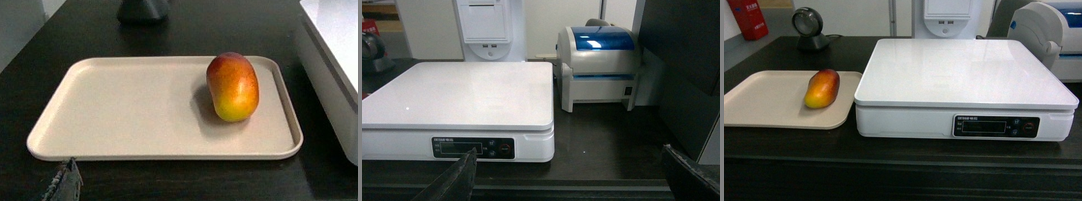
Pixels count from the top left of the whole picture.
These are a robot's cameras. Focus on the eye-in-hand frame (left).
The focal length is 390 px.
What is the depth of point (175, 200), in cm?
37.3
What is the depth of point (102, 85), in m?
0.546
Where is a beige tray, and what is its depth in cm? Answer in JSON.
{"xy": [133, 118], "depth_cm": 47.8}
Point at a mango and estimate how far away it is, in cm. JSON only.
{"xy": [233, 87], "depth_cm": 44.3}
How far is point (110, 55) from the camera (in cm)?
63.3
